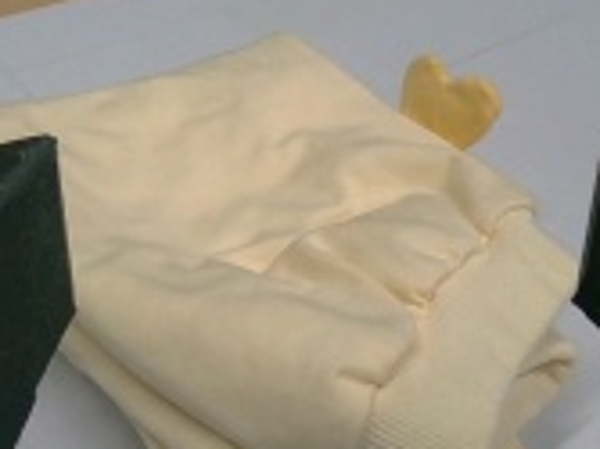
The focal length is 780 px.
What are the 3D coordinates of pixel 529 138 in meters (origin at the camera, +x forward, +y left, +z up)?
(0.338, -0.099, 0.037)

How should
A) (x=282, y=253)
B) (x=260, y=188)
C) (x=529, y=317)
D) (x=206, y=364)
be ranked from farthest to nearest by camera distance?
1. (x=260, y=188)
2. (x=282, y=253)
3. (x=529, y=317)
4. (x=206, y=364)

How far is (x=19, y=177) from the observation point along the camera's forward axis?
9.3 centimetres

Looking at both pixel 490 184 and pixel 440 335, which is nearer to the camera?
pixel 440 335

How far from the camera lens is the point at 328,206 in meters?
0.25

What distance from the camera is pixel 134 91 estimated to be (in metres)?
0.29

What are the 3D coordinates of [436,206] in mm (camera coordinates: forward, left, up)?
(237, -41, 5)

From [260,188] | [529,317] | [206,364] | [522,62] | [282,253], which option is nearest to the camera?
[206,364]

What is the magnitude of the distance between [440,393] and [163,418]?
6.6 cm

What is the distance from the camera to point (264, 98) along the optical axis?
293 mm

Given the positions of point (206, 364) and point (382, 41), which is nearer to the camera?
point (206, 364)

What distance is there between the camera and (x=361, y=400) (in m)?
0.17

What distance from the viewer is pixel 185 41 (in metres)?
0.37

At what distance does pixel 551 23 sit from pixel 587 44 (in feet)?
0.08

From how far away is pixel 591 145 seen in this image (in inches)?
13.31

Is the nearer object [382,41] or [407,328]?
[407,328]

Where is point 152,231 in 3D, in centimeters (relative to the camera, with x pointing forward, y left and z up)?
(23.5, 4.5, -0.2)

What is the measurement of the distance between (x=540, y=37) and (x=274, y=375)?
0.30 metres

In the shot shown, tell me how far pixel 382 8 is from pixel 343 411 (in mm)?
294

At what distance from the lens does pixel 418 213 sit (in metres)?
0.23

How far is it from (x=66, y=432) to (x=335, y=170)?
118 millimetres

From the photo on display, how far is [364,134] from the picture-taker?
277 millimetres

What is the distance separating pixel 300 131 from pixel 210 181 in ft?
0.13
